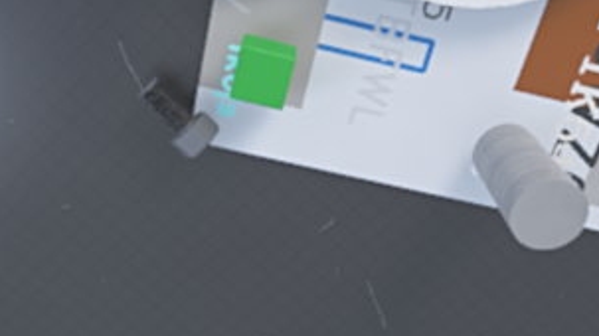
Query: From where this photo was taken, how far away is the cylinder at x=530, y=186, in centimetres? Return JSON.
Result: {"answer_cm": 34.7}
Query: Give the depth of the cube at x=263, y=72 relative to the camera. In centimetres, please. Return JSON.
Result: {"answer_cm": 38.0}
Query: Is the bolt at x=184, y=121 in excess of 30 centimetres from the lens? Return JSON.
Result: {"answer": true}
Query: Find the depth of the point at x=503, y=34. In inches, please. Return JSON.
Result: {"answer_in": 15.9}
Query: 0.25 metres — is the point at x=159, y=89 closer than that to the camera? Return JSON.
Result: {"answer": false}
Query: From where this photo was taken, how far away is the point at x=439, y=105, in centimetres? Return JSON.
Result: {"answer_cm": 41.9}
